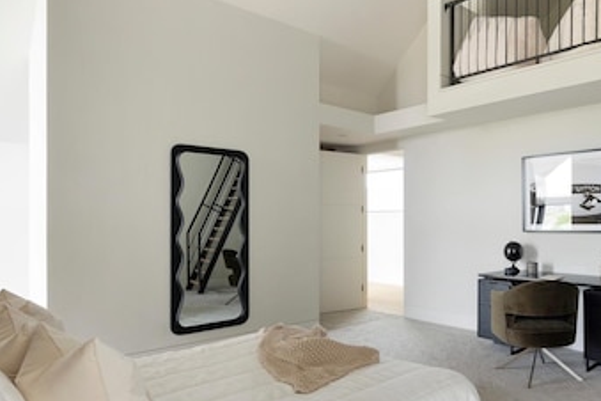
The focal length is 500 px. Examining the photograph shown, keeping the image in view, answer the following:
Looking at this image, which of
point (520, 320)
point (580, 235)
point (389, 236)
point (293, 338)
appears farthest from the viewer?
point (389, 236)

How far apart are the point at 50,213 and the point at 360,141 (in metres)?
3.70

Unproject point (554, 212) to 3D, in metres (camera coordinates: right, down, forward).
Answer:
(2.39, 0.11, 4.32)

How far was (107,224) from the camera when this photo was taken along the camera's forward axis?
396cm

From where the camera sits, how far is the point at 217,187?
14.7 ft

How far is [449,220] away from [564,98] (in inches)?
79.6

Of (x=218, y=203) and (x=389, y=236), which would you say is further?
(x=389, y=236)

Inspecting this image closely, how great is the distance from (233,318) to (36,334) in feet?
9.56

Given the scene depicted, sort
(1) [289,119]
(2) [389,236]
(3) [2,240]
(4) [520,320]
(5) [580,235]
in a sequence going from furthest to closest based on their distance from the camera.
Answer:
(2) [389,236] → (3) [2,240] → (1) [289,119] → (5) [580,235] → (4) [520,320]

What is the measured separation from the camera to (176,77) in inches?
170

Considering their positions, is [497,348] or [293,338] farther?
[497,348]

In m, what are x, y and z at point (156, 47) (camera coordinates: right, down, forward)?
(-1.05, -1.18, 4.25)

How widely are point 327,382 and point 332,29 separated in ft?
13.1

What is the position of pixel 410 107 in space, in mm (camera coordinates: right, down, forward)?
(1292, -1070, 5662)

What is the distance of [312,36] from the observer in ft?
16.7

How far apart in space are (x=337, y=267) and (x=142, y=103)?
328cm

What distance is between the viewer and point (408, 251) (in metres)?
5.90

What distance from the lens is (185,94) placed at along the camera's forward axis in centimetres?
434

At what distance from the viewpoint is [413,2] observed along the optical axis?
539 cm

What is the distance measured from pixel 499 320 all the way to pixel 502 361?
619mm

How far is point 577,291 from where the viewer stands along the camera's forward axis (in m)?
3.36

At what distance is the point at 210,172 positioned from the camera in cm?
444

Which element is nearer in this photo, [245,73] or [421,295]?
[245,73]
